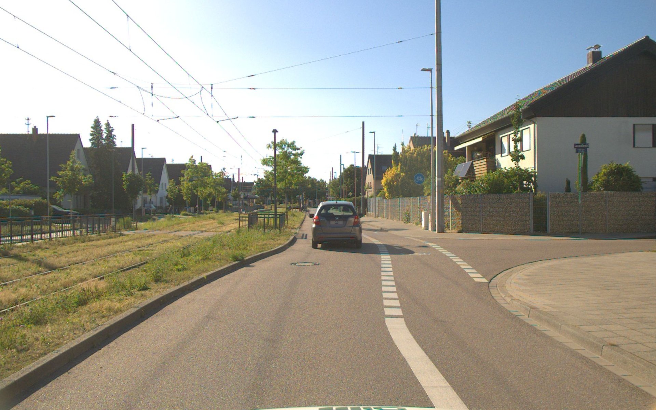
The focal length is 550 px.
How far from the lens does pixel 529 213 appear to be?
82.8 feet

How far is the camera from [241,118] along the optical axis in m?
28.9

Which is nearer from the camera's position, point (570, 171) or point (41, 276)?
point (41, 276)

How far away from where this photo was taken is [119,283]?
9.71m

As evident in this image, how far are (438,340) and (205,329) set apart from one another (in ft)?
9.03

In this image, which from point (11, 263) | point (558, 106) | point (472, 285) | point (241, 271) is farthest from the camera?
point (558, 106)

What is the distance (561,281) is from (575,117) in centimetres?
2165

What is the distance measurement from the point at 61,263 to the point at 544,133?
24.2 meters

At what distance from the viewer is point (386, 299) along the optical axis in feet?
28.9

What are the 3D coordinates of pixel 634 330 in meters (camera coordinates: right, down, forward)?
(3.43, 1.40, 6.28)

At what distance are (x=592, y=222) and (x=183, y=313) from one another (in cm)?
2232

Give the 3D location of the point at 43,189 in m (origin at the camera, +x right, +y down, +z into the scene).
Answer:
(-29.73, -1.24, 56.52)

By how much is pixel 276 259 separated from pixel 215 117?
16.2m

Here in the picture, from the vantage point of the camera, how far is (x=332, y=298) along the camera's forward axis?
8853 millimetres

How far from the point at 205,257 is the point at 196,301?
19.1 feet

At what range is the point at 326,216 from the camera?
747 inches

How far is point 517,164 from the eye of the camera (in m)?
32.9

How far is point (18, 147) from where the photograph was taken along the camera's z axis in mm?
63142

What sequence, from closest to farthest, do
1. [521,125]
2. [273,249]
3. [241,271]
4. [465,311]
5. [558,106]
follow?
[465,311]
[241,271]
[273,249]
[558,106]
[521,125]

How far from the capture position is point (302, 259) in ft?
48.1

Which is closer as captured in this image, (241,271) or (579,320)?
(579,320)

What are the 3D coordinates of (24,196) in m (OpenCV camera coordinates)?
(-29.05, -0.45, 51.81)

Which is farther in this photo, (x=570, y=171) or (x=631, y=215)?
(x=570, y=171)
